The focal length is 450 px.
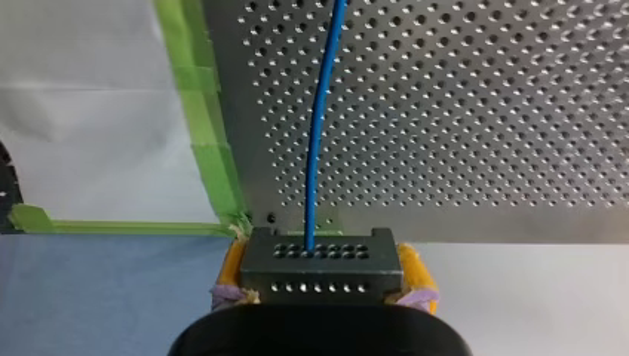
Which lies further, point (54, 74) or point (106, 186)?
point (106, 186)

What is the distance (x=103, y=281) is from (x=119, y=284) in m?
0.03

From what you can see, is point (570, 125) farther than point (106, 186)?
No

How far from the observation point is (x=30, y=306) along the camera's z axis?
70.4 centimetres

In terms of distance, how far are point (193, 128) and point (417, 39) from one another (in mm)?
242

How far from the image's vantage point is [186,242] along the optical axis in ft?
2.13

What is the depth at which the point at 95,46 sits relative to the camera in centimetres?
42.5

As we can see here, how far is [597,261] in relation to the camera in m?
0.56

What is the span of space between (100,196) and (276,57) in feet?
1.03

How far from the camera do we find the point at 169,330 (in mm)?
728

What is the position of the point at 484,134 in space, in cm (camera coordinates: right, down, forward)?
(16.5, -5.5, 44.1)

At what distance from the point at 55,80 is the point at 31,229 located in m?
0.28

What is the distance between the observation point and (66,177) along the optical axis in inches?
21.81

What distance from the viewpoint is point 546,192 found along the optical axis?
48.1 centimetres

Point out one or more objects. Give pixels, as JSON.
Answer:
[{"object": "black connector block", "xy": [319, 272]}, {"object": "blue cable", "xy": [318, 111]}]

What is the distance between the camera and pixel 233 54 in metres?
0.41

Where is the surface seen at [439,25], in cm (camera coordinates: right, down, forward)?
(10.3, -13.7, 37.4)

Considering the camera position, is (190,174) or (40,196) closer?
(190,174)
